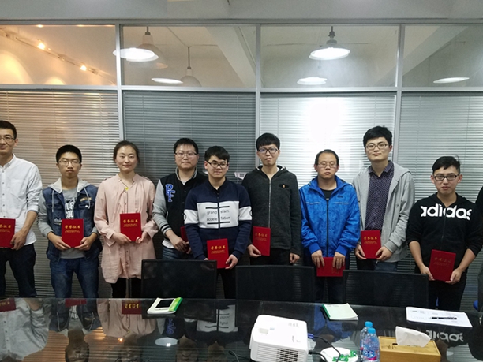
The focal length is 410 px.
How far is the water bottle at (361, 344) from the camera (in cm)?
175.9
